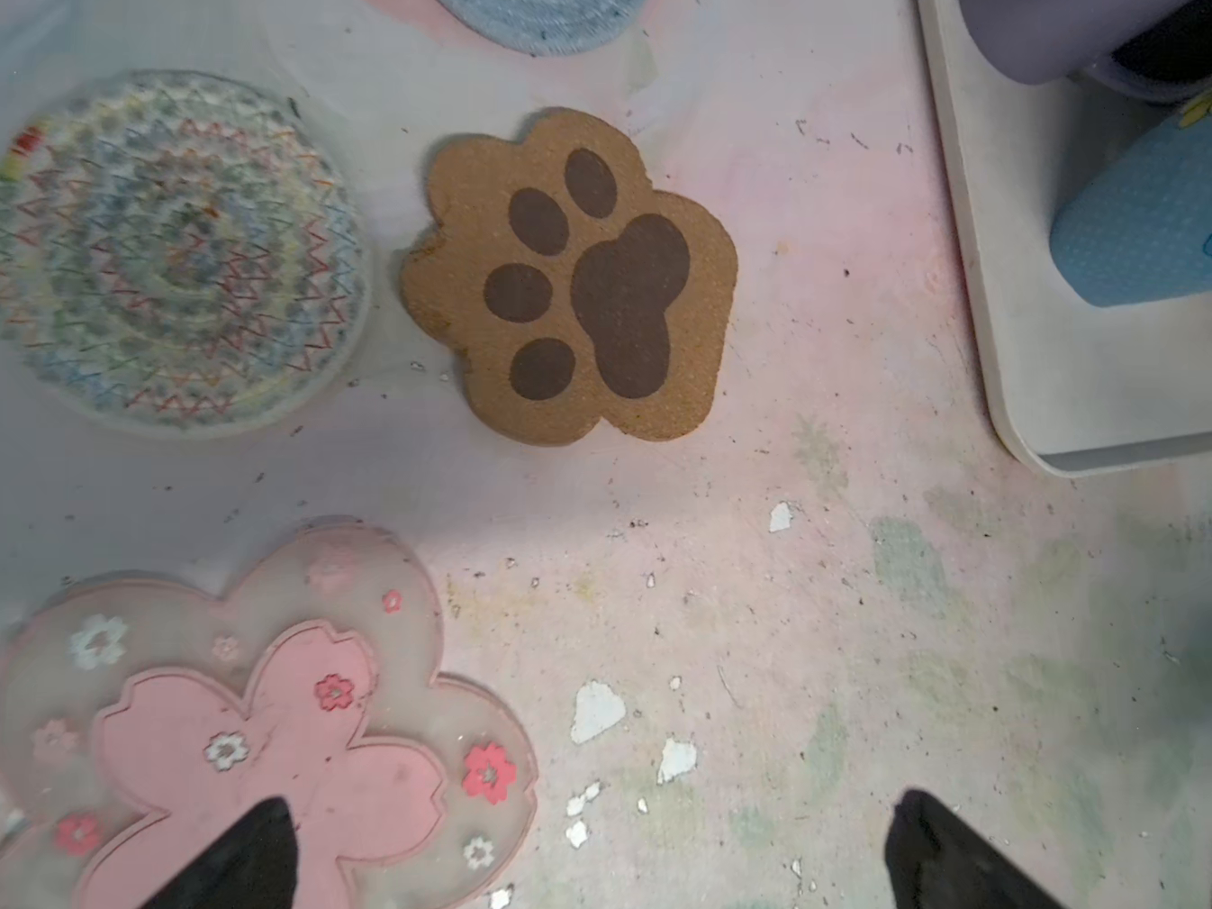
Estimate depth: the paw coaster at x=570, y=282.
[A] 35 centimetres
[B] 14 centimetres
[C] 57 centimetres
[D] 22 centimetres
D
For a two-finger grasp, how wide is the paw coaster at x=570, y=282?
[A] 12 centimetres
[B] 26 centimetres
A
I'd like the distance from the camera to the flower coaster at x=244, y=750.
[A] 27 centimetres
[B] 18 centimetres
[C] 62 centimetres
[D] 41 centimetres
B
